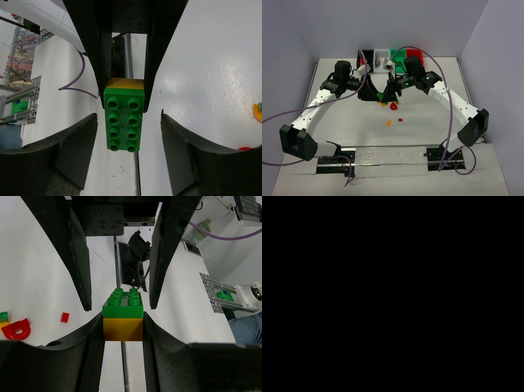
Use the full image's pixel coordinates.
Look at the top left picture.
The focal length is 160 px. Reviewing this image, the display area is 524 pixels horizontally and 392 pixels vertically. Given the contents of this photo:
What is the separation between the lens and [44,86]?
0.769 meters

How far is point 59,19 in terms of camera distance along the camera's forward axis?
0.359 meters

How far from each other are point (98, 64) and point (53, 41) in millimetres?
867

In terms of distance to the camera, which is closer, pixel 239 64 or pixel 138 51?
pixel 239 64

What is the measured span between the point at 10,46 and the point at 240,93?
2528mm

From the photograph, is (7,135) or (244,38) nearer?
(244,38)

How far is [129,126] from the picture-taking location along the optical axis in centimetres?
13.2

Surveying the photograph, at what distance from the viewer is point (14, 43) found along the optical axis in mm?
2008

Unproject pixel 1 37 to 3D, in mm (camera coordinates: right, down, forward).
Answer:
(-1654, -744, 1988)

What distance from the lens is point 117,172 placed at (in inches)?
18.07

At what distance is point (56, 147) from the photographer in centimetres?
7.5

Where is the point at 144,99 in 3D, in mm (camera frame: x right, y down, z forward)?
(9, 2, 137)

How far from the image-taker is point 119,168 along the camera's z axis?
457mm

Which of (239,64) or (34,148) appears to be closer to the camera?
(34,148)

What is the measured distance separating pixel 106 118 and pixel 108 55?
0.054 m

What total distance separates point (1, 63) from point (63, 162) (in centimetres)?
240.6

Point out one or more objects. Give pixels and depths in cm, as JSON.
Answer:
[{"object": "green eight-stud brick", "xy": [125, 118], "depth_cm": 13.1}]

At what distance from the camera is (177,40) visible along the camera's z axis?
1.565 feet
